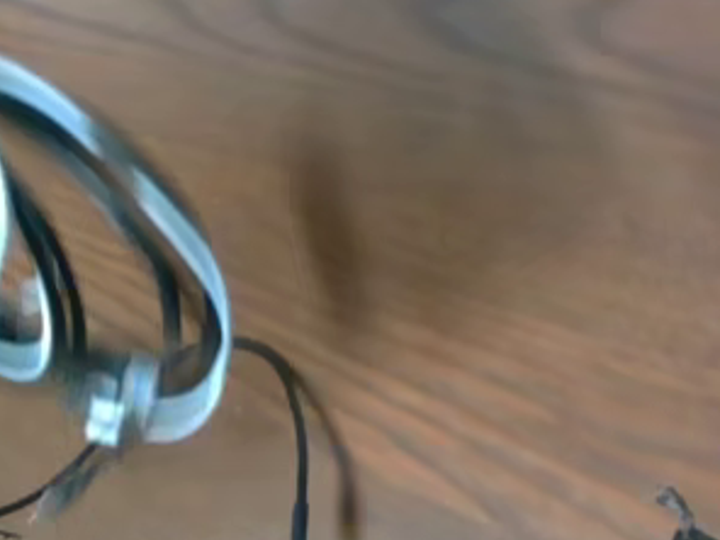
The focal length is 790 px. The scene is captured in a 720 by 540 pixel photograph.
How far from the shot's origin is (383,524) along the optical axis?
34.5 centimetres

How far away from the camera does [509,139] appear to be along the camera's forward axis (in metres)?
0.400

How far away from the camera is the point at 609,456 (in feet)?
1.056

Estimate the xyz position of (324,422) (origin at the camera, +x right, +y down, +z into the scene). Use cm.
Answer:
(-1.8, 7.3, 37.5)

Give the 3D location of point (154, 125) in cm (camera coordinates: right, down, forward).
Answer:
(-13.3, -9.3, 50.6)

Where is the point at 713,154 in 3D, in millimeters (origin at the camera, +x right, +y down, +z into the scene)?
(150, -48, 358)

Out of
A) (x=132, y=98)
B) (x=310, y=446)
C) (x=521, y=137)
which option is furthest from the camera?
(x=132, y=98)

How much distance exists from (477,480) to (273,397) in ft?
0.364

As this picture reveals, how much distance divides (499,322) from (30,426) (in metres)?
0.280

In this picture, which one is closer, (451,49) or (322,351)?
(322,351)

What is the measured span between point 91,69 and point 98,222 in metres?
0.131

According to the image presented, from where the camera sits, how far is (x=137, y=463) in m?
0.408

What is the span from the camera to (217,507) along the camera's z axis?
37.9 cm

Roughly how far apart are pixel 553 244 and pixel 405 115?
0.113 metres

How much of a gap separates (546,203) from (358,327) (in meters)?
0.105

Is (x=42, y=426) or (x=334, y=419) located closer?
(x=334, y=419)

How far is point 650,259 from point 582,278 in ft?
0.093

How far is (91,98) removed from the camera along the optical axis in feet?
1.782

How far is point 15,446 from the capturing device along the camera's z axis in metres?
0.446

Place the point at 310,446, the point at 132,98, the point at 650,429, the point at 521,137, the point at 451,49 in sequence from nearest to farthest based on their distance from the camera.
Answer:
the point at 650,429 < the point at 310,446 < the point at 521,137 < the point at 451,49 < the point at 132,98

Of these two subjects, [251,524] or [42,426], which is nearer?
[251,524]

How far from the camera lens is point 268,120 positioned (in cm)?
46.8

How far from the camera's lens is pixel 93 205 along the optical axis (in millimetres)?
500
